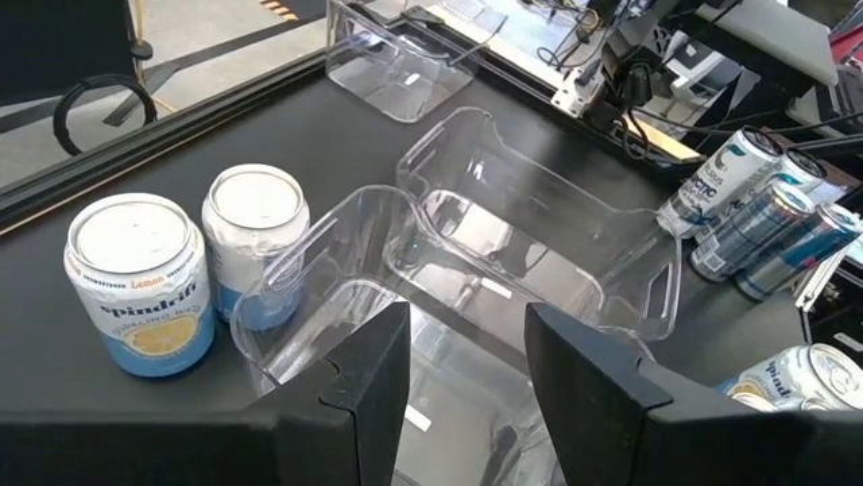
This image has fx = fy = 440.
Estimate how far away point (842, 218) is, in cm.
49.9
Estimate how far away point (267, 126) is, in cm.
49.4
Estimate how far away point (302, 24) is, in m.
2.335
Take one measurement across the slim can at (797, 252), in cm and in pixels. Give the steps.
True size ≈ 5.0 cm
Endpoints: (786, 234), (808, 268)
Size in pixels = √((808 - 786)² + (268 - 234)²) = 40 px
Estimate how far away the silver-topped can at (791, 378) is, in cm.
35.9
